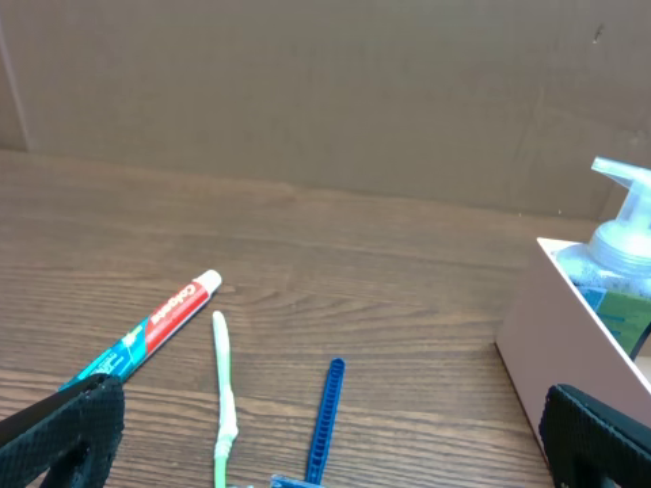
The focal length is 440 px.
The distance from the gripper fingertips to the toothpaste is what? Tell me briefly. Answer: I'd put it at 25.0 centimeters.
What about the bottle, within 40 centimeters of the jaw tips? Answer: Yes
